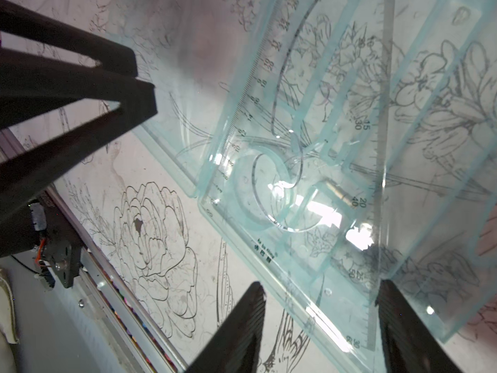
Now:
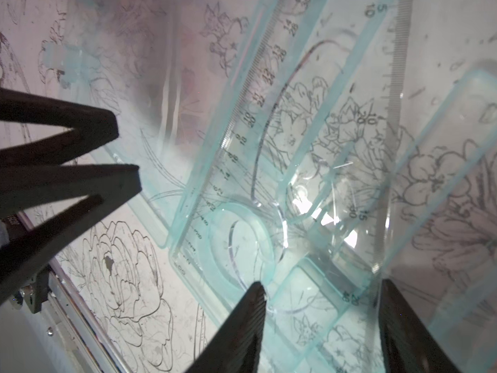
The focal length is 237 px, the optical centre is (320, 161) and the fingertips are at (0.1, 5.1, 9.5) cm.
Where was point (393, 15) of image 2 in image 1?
out of view
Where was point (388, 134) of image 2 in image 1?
[383, 51]
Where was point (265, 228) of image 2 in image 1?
[282, 156]
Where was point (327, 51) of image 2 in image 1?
out of view
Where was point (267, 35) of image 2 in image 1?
out of view
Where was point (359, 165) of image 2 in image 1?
[357, 81]
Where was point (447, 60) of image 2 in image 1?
out of view
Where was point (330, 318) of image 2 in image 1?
[340, 225]
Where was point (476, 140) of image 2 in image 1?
[451, 40]
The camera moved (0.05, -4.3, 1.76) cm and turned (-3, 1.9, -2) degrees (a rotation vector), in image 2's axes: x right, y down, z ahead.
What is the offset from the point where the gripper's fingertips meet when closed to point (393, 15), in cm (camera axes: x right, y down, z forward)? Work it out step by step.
Same point in image 1: out of view, so can't triangulate
Depth by eye: about 8.6 cm
Right of the camera: about 2.7 cm
Down from the camera: about -4.9 cm
Offset = (right, down, depth) - fingertips = (2.7, -4.9, 8.6) - (0.1, 5.1, 9.5) = (2.6, -10.0, -0.9) cm
Between the fingers? no
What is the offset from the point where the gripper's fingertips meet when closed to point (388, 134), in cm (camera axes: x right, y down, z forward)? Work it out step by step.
Same point in image 1: (383, 51)
Lens distortion: small
Without the rotation = (383, 51) rotated by (3, -1.9, 2) degrees = (380, 39)
Shift in y = 39 - 134 = -95 px
Pixels from centre = 39 - 161 = -122 px
Depth = (focal length * move down - pixels from centre * move ahead) / shift = (237 * (-4.3) - (-122) * 1.76) / (-95) = (-1019.1 - (-214.72)) / (-95) = -804.38 / (-95) = 8.5 cm
Right of the camera = (x - centre x) * depth / focal length = (388 - 320) * 8.5 / 237 = 2.4 cm
Down from the camera = (y - centre y) * depth / focal length = (134 - 161) * 8.5 / 237 = -1.0 cm
Offset = (right, down, depth) - fingertips = (2.4, -1.0, 8.5) - (0.1, 5.1, 9.5) = (2.3, -6.1, -1.0) cm
Between the fingers? no
